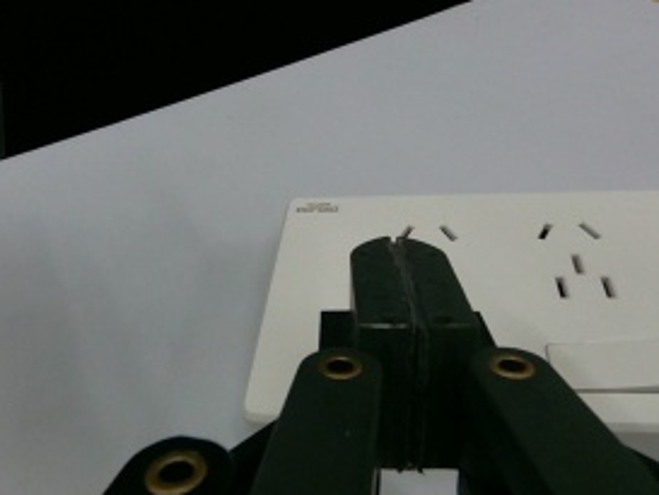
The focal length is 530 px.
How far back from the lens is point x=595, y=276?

Depth: 5.9 inches.

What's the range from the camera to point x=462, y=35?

About 12.8 inches from the camera.

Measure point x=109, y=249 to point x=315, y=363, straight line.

Straight line: 6.8 inches.

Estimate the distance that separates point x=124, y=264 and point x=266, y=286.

About 2.4 inches apart.

